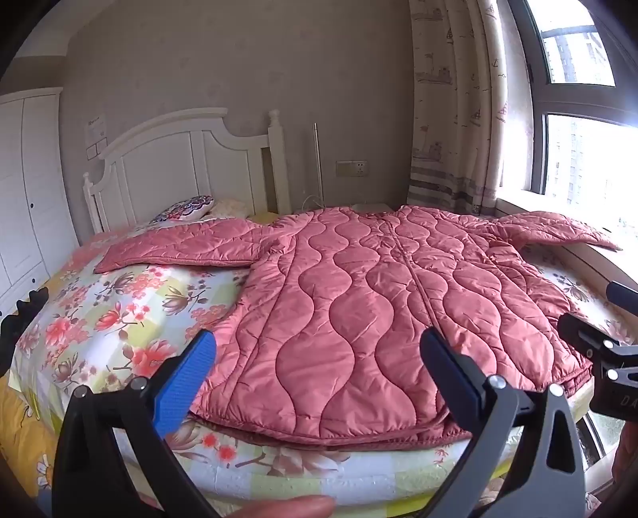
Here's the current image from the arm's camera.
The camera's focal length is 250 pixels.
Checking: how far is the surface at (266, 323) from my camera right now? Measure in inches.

Roughly 12.4 in.

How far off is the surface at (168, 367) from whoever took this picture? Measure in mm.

Roughly 71 mm.

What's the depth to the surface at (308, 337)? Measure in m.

Roughly 0.285 m.

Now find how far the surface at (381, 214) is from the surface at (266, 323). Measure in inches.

Roughly 18.7 in.

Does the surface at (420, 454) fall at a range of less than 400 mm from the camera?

Yes.

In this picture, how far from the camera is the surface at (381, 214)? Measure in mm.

Roughly 659 mm.

